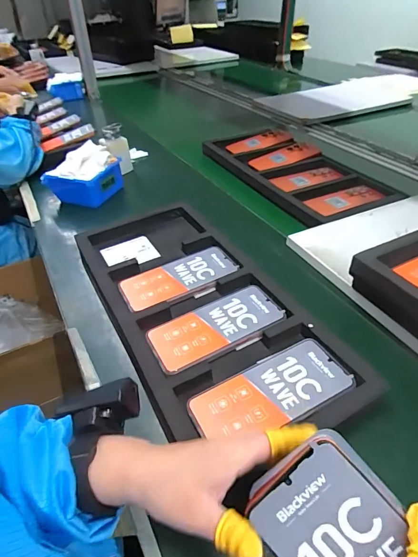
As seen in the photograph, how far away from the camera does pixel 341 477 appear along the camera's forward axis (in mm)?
232

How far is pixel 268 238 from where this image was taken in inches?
25.42

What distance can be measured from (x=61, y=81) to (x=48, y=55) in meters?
0.949

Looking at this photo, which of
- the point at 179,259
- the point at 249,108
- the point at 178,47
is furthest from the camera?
the point at 178,47

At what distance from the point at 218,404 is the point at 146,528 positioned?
12.7 centimetres

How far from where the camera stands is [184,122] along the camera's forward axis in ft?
4.762

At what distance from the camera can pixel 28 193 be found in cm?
83.2

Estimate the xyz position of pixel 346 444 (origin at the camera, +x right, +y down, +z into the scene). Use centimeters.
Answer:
(9.1, 11.0, 24.4)

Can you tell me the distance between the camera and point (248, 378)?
41.0 centimetres

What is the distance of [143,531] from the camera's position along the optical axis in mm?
323

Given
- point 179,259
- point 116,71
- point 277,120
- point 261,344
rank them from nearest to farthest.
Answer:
point 261,344, point 179,259, point 277,120, point 116,71

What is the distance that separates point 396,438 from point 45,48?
262.8 centimetres

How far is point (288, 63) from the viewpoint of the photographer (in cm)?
181.7

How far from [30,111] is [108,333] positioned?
728mm

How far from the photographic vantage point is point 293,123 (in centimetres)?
115.2

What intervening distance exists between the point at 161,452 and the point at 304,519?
0.111 metres

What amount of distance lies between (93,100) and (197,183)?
2.762 feet

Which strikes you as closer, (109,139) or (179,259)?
(179,259)

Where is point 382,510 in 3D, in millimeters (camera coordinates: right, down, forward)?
(107, 144, 227)

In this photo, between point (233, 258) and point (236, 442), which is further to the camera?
point (233, 258)

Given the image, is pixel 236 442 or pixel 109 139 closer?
pixel 236 442

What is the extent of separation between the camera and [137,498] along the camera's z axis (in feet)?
0.852

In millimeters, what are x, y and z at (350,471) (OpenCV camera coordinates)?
(90, 123, 232)
